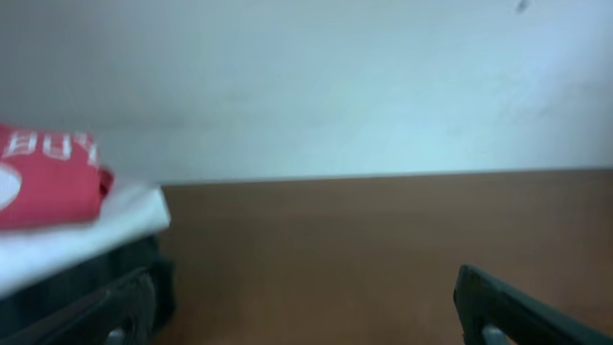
<question>What side-to-side motion aligns the claw with the cloth seen at 54,181? Round it.</question>
<answer>Probably 7 inches to the left.</answer>
